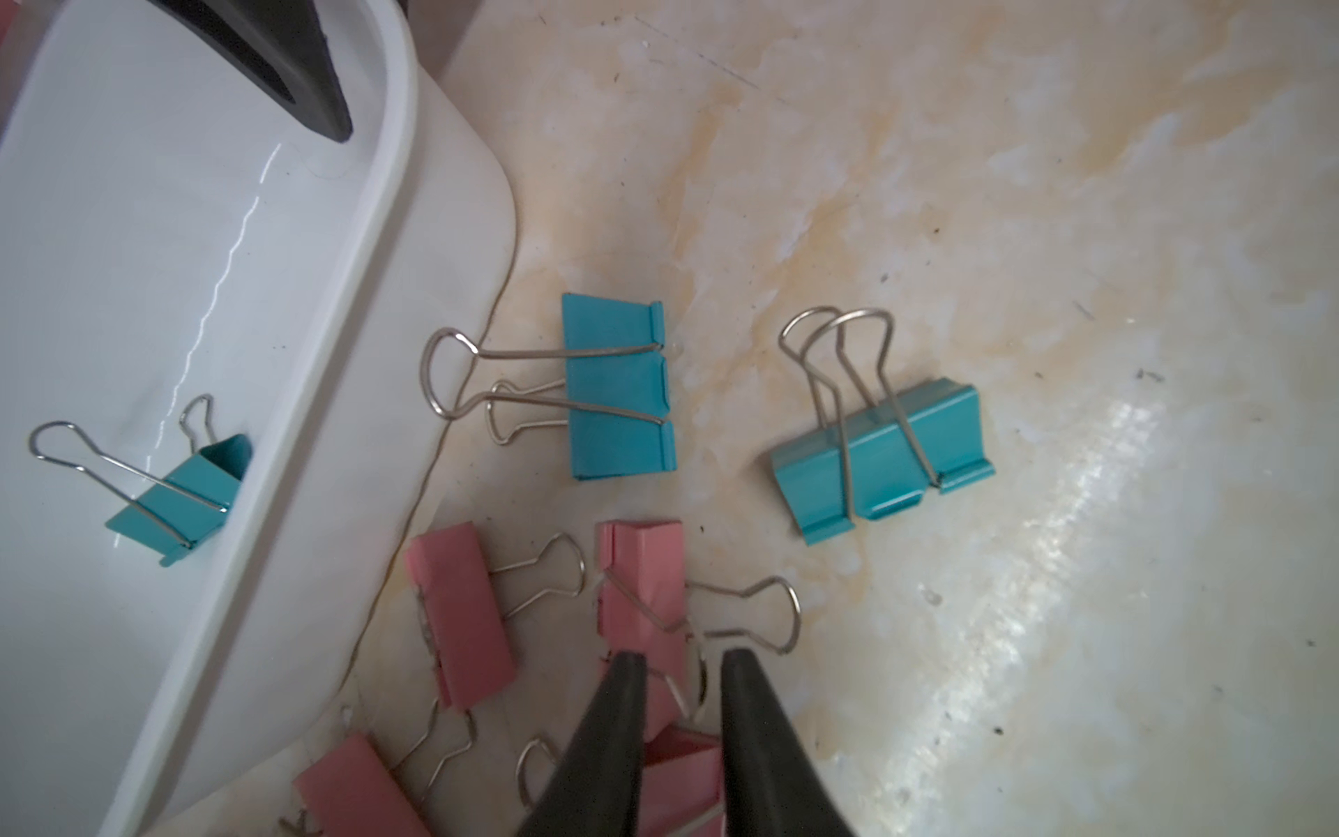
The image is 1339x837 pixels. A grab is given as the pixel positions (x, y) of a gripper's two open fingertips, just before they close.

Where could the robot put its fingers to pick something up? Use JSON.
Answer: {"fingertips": [[753, 495], [1011, 418]]}

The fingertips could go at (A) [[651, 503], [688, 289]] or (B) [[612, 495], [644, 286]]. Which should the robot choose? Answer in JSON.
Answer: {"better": "B", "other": "slips"}

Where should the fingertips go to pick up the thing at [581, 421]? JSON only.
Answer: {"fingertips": [[613, 289], [636, 498]]}

